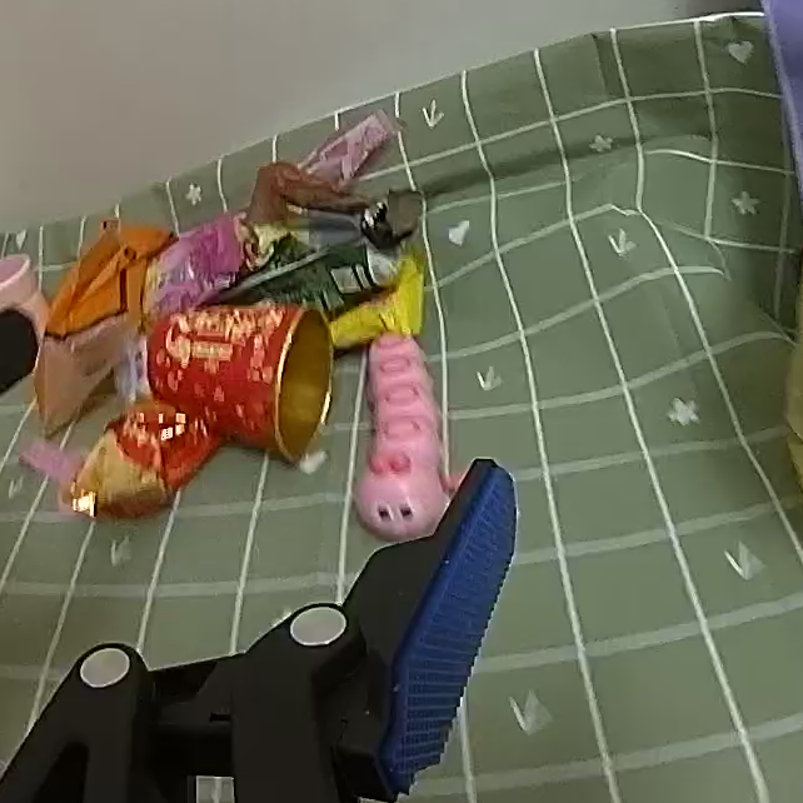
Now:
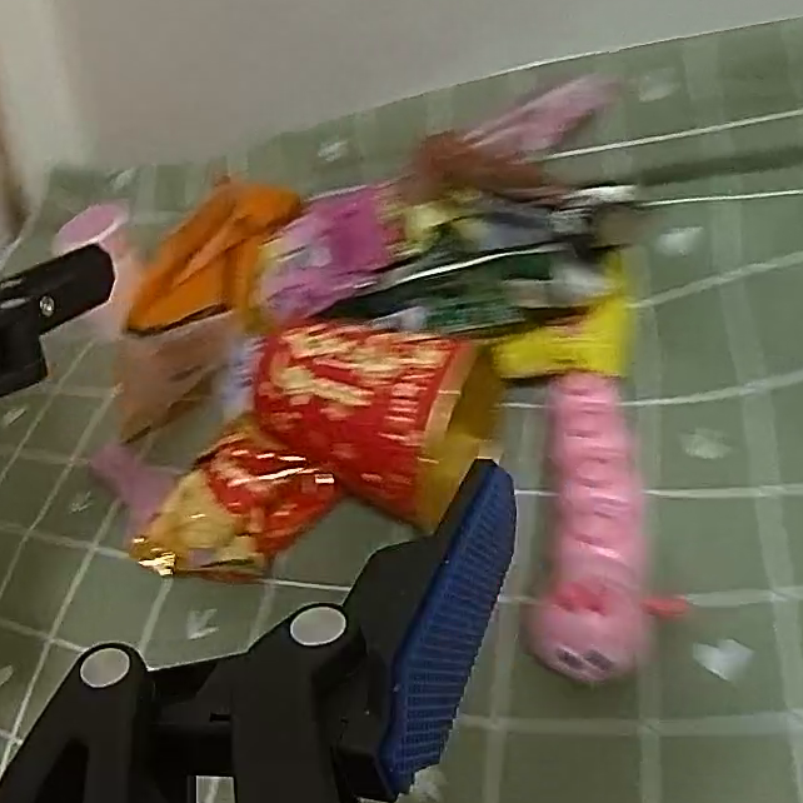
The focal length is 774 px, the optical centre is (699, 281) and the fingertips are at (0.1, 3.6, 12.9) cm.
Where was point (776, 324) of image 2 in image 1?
[530, 283]
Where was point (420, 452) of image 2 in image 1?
[274, 384]
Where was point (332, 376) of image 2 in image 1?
[206, 339]
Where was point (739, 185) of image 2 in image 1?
[505, 186]
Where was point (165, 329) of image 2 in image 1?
[77, 333]
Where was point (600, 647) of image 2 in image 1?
[408, 503]
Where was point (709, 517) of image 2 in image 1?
[493, 429]
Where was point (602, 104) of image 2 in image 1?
[394, 133]
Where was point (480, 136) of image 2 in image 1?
[304, 167]
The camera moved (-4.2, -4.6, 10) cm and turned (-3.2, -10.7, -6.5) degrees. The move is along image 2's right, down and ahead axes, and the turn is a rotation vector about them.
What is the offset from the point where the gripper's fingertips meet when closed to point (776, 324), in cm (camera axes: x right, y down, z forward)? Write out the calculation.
In image 1: (530, 283)
Lens distortion: small
Corrected for the turn = (530, 283) rotated by (3.2, 10.7, 6.5) degrees = (680, 229)
Disparity in x = 680 - 776 = -96 px
Pixels from centre = 680 - 699 = -19 px
Depth = (focal length · move right - pixels from centre · move ahead) / disparity = (774 · (-4.2) - (-19) · 10) / (-96) = (-3250.8 - (-190)) / (-96) = -3060.8 / (-96) = 31.9 cm
Right of the camera = (x - centre x) · depth / focal length = (776 - 699) · 31.9 / 774 = 3.2 cm
Down from the camera = (y - centre y) · depth / focal length = (324 - 281) · 31.9 / 774 = 1.8 cm
Offset = (right, down, depth) - fingertips = (3.2, 1.8, 31.9) - (0.1, 3.6, 12.9) = (3.1, -1.8, 19.0) cm
If I closed now, would that point be between the fingertips? no
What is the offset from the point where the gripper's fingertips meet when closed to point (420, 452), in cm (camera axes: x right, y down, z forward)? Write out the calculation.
In image 1: (274, 384)
Lens distortion: large, but it mostly cancels out here
Corrected for the turn = (274, 384) rotated by (3.2, 10.7, 6.5) degrees = (442, 297)
Disparity in y = 297 - 452 = -155 px
Pixels from centre = 297 - 281 = 16 px
Depth = (focal length · move down - pixels from centre · move ahead) / disparity = (774 · (-4.6) - 16 · 10) / (-155) = (-3560.4 - 160) / (-155) = -3720.4 / (-155) = 24.0 cm
Right of the camera ≈ -9.2 cm
Down from the camera ≈ 5.7 cm
Offset = (right, down, depth) - fingertips = (-9.2, 5.7, 24.0) - (0.1, 3.6, 12.9) = (-9.3, 2.1, 11.1) cm
If I closed now, would that point be between the fingertips? no
